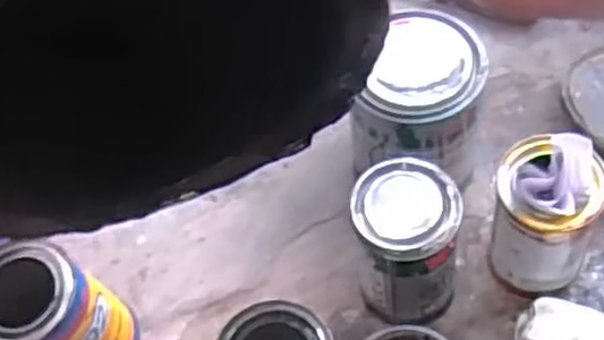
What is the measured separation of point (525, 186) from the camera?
518 millimetres

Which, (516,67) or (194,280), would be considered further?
(516,67)

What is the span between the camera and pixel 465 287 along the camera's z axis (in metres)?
0.631

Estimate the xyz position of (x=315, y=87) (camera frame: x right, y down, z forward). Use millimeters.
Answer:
(5, -30, 300)

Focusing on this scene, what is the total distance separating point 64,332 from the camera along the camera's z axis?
0.536 metres

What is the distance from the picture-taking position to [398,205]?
527mm

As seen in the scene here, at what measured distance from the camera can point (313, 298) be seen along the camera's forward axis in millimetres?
640

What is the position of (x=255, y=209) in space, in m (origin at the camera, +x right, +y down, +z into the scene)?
(-0.039, 0.033, 0.693)

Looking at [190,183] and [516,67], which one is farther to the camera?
[516,67]

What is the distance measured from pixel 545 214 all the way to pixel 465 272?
13.1 centimetres

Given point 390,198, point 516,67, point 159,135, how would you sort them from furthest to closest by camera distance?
point 516,67
point 390,198
point 159,135

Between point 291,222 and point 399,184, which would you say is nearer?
point 399,184

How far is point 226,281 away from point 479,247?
206 millimetres

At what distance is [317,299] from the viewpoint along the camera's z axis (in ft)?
2.096

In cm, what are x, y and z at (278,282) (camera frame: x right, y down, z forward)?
(-1.9, 9.0, 65.6)

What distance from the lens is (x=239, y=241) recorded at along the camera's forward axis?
0.679m

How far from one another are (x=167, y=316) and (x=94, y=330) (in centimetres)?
8.8

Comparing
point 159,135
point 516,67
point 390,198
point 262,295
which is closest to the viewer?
point 159,135

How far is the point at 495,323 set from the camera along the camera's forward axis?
2.012 feet

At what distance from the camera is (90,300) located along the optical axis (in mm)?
558

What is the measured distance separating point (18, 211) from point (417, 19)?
40.0cm

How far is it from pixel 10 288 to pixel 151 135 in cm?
42.2

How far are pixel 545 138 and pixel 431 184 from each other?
8.4 centimetres
